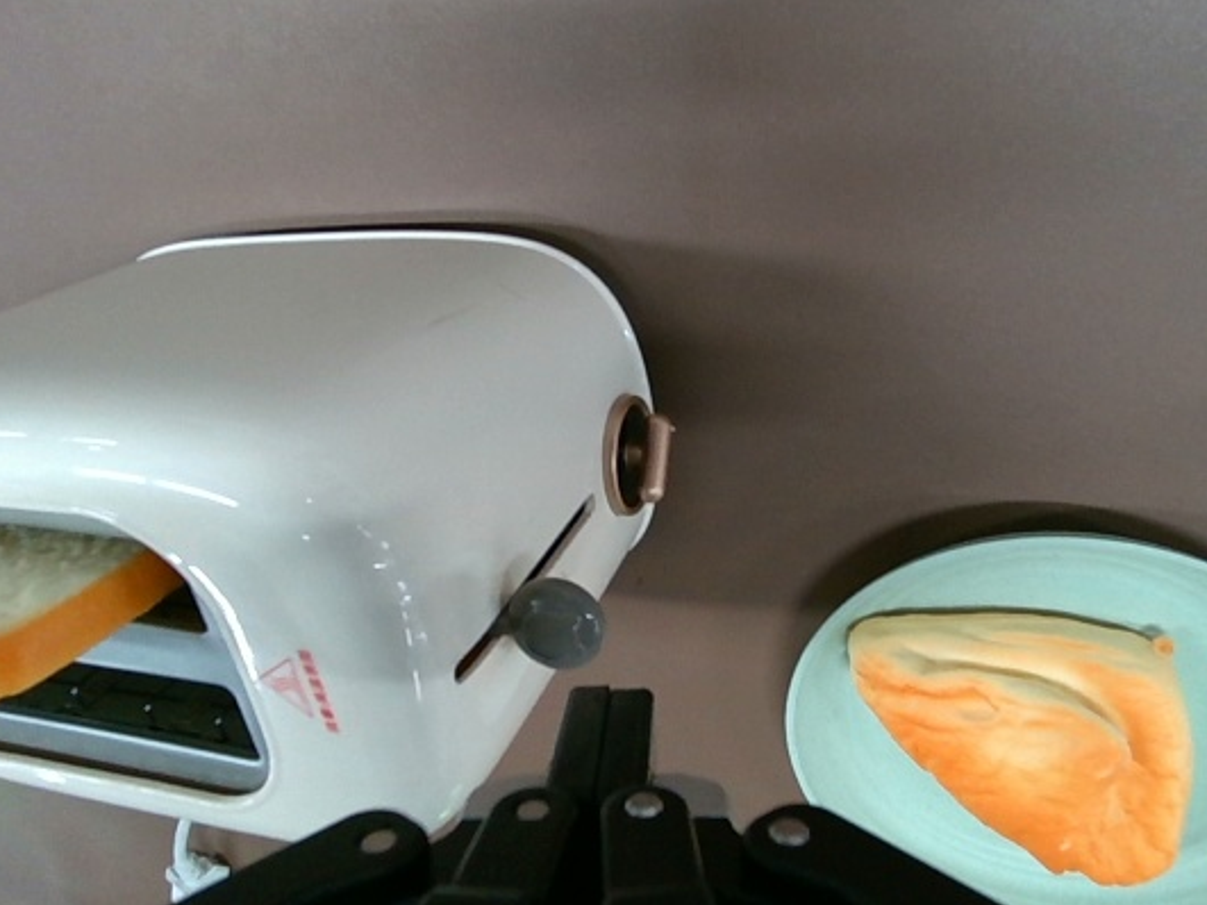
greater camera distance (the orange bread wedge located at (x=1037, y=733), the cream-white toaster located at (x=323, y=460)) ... orange bread wedge
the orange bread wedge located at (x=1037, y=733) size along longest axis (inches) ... 4.4
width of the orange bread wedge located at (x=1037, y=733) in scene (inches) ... 3.1
